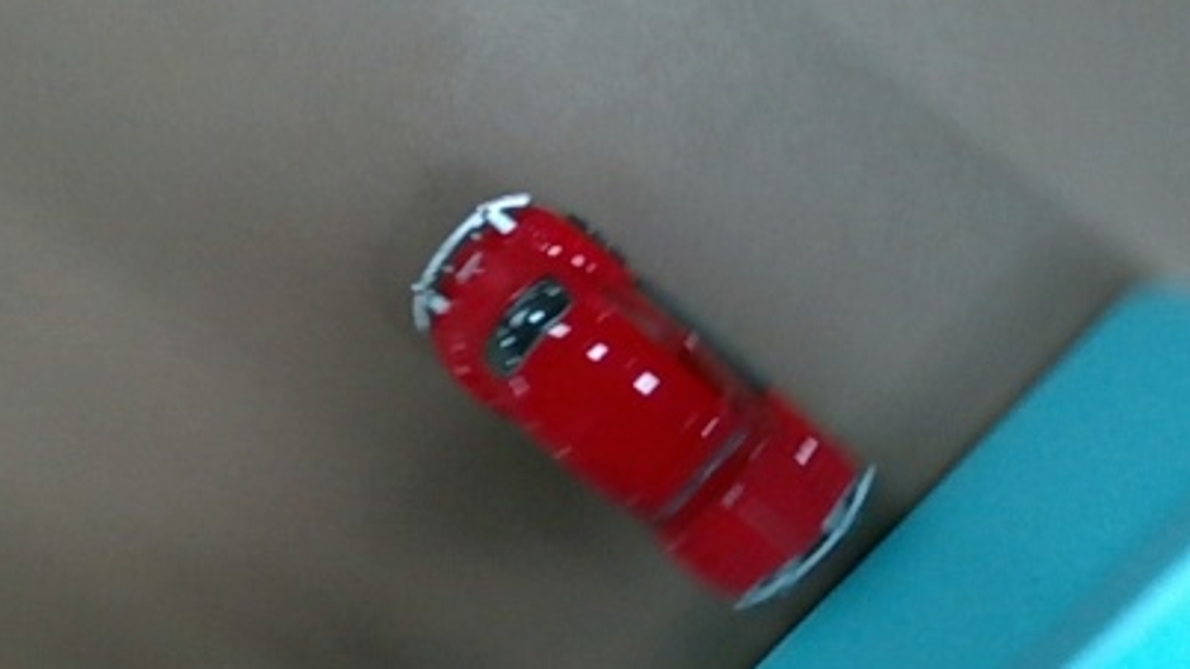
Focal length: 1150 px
The real width of the toy is roughly 0.04m.
Measured along its longest side, the toy is about 0.11m.
Seen from the camera, the toy lies at a depth of 0.24m.
